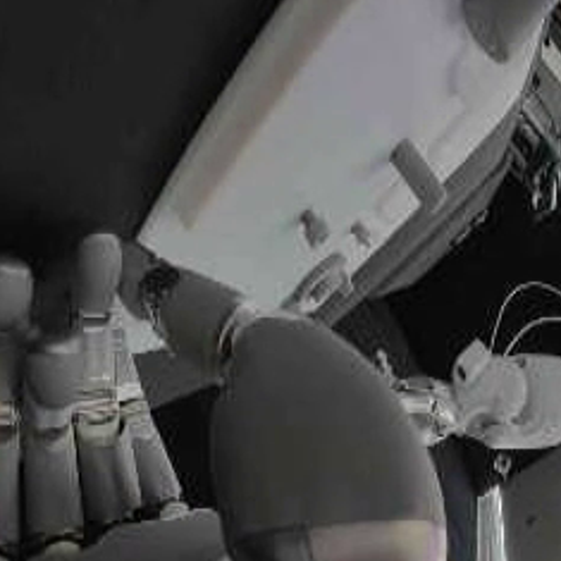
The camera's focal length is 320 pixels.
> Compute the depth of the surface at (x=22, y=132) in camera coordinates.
2.7in.
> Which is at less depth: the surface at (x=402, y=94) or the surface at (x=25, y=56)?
The surface at (x=25, y=56).
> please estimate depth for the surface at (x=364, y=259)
17.4in.
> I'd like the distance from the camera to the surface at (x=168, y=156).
4.6in.
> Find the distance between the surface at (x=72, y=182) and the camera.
3.7in.
